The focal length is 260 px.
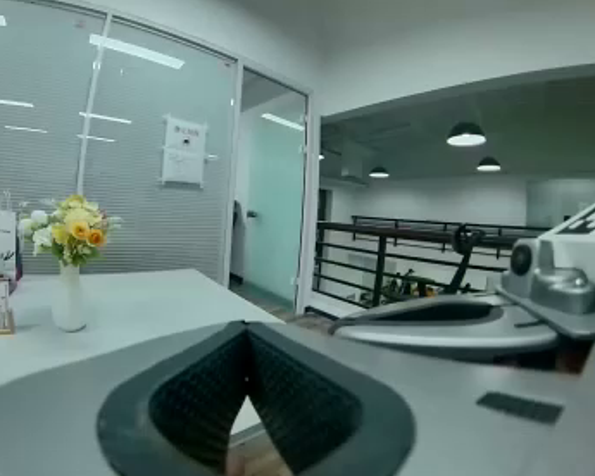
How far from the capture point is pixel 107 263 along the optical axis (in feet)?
4.49

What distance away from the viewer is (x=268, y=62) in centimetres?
206.2

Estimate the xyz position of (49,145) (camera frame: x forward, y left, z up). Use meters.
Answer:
(1.003, 1.413, 0.484)

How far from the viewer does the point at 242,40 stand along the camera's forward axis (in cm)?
183.6

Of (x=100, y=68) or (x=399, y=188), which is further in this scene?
(x=399, y=188)

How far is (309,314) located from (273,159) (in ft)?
5.47

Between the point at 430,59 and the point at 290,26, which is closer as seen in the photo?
the point at 430,59

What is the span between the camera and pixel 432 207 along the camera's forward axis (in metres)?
4.70

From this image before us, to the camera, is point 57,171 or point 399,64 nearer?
point 57,171

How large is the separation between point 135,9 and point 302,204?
7.246 feet

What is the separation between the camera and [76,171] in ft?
3.77

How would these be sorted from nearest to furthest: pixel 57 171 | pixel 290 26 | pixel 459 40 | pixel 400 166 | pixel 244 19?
pixel 57 171 < pixel 459 40 < pixel 244 19 < pixel 290 26 < pixel 400 166

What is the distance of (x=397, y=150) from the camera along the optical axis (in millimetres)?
4696

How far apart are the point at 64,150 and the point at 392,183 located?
17.073 ft

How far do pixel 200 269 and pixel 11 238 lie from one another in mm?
1297

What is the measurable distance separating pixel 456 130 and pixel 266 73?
240.4 centimetres

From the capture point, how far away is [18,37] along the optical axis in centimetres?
67.9

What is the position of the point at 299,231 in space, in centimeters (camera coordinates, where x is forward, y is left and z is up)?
(255.7, -1.9, 5.6)

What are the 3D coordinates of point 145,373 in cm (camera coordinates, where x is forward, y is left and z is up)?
(6.4, 4.1, -4.0)

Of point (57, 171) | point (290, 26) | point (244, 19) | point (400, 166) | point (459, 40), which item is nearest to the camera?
point (57, 171)

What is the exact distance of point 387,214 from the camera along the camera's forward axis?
5248 millimetres

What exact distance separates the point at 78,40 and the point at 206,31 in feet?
3.33

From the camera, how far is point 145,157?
144.1 cm
